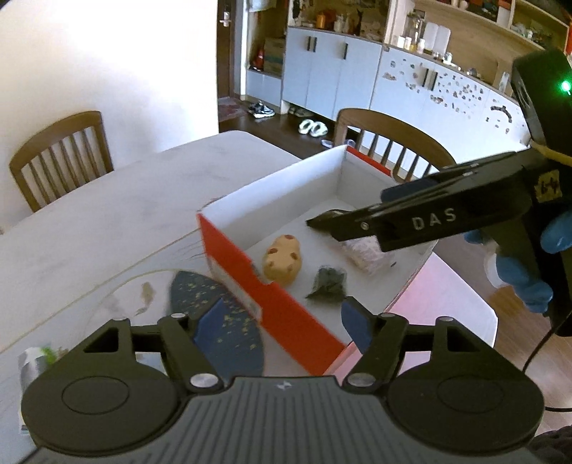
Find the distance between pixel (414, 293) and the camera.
0.364m
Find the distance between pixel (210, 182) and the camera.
0.505m
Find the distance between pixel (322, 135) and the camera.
2.315m
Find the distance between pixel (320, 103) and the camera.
2.175m
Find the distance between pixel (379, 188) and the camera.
0.414m
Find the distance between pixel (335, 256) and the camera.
0.399m
